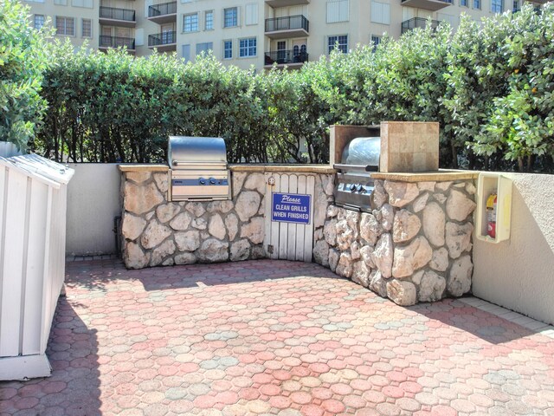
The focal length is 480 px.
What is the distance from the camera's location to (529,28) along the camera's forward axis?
5.94 metres

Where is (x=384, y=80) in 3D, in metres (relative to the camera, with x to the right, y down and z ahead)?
(1.72, -2.04, 7.61)

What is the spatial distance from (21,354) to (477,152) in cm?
563

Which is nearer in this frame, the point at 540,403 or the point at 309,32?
the point at 540,403

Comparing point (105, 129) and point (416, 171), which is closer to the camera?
point (416, 171)

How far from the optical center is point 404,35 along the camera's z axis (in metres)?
7.89

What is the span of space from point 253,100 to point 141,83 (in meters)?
1.96

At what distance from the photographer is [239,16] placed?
35219mm

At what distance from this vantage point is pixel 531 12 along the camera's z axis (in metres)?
6.04

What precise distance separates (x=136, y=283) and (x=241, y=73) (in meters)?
4.47

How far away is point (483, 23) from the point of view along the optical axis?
6.64 metres

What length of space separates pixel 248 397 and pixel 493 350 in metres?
2.29

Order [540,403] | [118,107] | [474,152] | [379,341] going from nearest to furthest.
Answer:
[540,403] → [379,341] → [474,152] → [118,107]

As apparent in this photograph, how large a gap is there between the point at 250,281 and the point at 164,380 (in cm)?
281

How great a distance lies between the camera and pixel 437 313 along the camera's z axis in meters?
5.16

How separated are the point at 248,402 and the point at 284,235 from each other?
4.25 metres

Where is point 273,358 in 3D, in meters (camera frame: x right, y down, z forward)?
(-0.03, 1.26, 4.00)

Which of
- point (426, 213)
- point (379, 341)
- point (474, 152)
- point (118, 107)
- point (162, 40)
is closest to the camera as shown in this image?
point (379, 341)

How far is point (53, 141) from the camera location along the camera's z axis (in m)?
8.00

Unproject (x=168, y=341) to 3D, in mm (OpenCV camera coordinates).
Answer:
(-983, 1202, 4316)

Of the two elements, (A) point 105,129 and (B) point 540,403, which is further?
(A) point 105,129

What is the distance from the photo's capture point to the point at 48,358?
12.8 ft

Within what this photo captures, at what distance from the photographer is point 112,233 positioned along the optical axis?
7.96 meters
